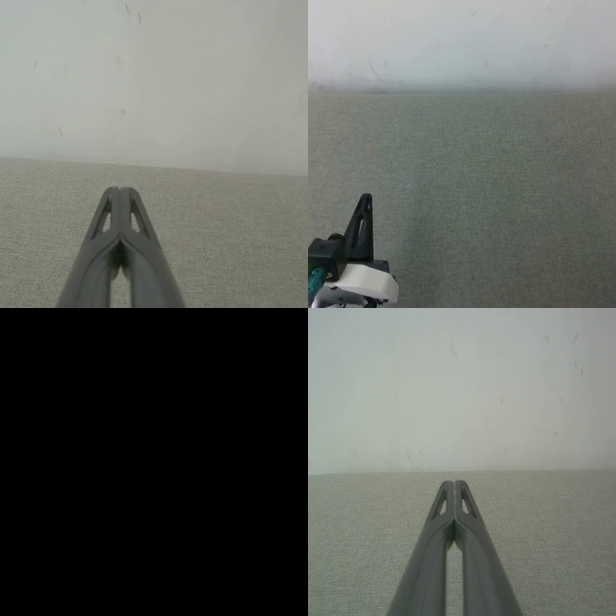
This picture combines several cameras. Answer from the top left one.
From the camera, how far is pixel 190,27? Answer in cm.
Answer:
43.4
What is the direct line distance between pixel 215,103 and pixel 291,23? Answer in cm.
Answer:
15.2
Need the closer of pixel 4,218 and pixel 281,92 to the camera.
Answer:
pixel 4,218
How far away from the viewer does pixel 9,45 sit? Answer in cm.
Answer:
45.6
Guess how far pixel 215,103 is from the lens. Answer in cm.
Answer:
49.2
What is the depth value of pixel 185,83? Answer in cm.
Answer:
47.7
